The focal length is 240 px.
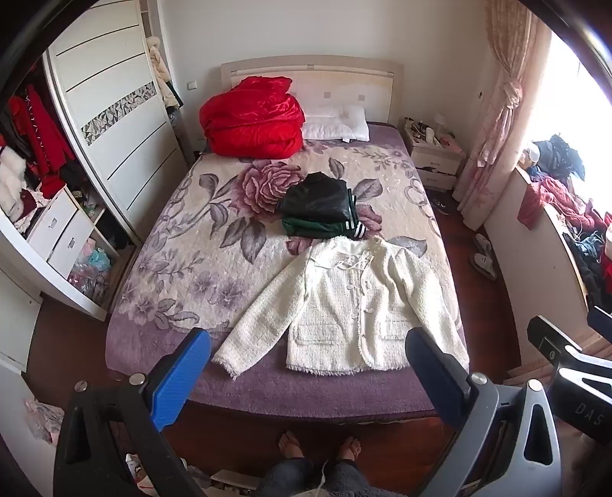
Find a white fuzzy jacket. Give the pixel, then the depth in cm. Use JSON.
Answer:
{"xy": [344, 306], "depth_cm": 73.4}

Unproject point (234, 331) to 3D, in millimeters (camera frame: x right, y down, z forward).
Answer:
(-229, 233, 690)

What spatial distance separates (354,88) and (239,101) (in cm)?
83.4

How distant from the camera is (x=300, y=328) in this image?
0.70 m

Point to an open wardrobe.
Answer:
(57, 184)

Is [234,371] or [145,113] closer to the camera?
[234,371]

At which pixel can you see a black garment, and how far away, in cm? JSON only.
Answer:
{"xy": [318, 197], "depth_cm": 87.8}

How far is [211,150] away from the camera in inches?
52.81

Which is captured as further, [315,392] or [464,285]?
[464,285]

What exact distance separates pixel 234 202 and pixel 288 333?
681 millimetres

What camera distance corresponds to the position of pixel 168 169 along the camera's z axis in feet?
5.27

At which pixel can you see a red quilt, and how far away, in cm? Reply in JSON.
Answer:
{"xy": [253, 119], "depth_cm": 107.2}

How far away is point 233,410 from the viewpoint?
0.58 meters

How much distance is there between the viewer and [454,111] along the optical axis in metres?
1.37

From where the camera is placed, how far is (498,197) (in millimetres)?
1183

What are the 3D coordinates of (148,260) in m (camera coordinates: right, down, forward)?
(-0.706, 0.017, 0.878)

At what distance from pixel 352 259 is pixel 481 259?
109.7cm

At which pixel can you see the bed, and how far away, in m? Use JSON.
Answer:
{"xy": [172, 237], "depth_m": 0.950}

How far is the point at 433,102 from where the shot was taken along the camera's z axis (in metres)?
1.35

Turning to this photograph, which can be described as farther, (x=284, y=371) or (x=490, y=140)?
(x=490, y=140)

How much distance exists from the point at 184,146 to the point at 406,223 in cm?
196.2

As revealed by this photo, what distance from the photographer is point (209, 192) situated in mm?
1110
